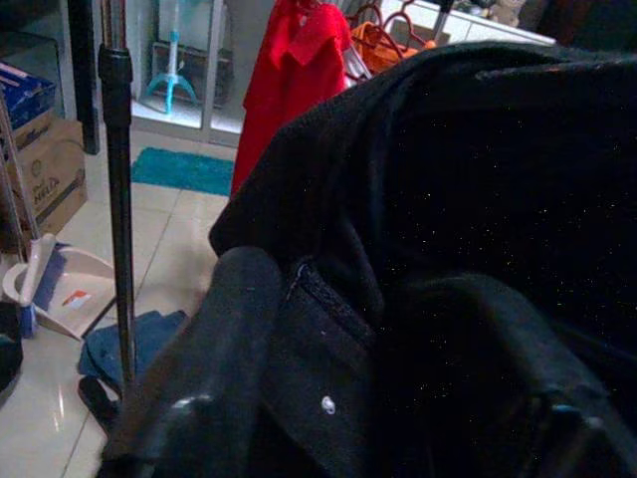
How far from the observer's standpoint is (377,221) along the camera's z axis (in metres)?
0.097

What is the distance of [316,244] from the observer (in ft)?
0.324

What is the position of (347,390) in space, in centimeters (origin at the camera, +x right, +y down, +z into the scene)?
(0.5, 3.2, 8.3)

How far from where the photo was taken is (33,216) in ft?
2.803

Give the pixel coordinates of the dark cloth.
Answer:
(478, 199)

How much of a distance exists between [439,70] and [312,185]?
0.039 metres

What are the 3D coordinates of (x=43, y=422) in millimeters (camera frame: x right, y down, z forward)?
(-529, 351, 758)

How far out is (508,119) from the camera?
0.284ft

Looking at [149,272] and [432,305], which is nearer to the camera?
[432,305]

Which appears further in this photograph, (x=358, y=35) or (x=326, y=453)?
(x=358, y=35)

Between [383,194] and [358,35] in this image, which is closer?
[383,194]

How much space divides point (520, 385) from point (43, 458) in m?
0.920

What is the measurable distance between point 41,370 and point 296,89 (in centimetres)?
78.4

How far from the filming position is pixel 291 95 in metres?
0.546

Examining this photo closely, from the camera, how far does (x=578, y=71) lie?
3.00 inches

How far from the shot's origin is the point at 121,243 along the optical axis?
485 millimetres

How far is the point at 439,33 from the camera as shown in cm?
80.5
